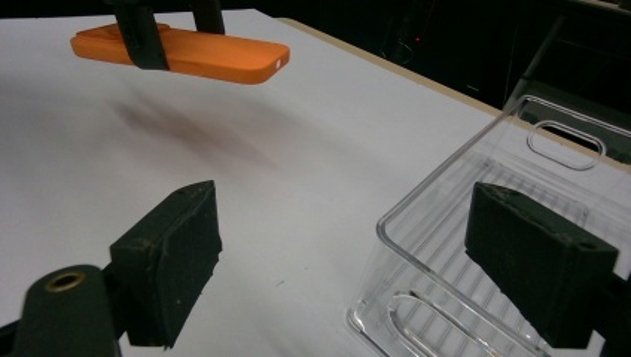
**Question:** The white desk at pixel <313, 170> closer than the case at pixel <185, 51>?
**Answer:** No

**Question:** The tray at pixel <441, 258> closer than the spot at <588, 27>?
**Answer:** Yes

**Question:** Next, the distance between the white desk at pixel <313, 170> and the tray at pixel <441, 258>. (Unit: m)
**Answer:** Estimated: 0.123 meters.

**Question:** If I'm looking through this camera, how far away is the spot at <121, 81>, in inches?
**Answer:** 13.9 inches.

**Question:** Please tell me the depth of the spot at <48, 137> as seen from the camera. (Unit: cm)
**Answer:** 26.2 centimeters, roughly.

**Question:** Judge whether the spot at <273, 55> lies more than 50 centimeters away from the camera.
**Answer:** No

